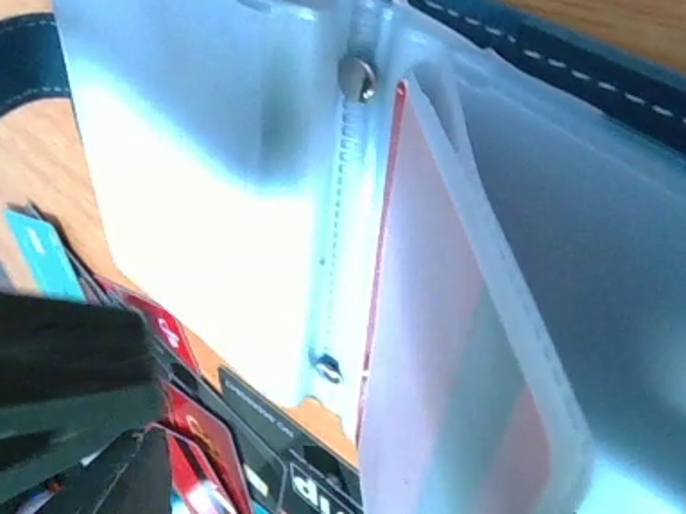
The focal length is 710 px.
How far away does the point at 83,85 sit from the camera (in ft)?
0.429

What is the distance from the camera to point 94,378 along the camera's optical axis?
0.300 ft

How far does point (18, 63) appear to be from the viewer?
0.479 ft

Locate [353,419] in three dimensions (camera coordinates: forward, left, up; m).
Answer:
(0.152, -0.002, -0.034)

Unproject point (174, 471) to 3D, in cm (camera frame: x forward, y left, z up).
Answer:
(27.7, 6.6, -8.4)

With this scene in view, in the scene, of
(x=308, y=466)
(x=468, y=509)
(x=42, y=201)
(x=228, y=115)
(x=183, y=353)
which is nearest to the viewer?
(x=468, y=509)

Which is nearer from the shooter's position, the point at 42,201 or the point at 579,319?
the point at 579,319

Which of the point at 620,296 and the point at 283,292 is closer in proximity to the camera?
the point at 620,296

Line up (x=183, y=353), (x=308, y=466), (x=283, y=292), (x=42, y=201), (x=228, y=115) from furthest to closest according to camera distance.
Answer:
(x=42, y=201) → (x=183, y=353) → (x=308, y=466) → (x=283, y=292) → (x=228, y=115)

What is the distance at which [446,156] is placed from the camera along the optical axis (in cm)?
7.5

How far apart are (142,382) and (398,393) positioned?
35 millimetres

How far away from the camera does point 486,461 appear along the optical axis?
64mm

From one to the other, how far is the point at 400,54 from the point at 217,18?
2.6 centimetres

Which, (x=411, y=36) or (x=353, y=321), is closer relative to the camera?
(x=411, y=36)

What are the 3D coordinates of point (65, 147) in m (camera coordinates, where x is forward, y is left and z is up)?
(0.199, 0.081, 0.032)

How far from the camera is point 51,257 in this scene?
0.256 metres

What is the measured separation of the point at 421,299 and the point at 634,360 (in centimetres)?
2.5

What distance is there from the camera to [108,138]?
137 millimetres

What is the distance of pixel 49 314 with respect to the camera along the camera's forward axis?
0.093 meters

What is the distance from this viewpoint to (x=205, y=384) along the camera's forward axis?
215 mm

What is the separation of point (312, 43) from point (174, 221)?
0.196 ft

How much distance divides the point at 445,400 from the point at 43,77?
12.4cm
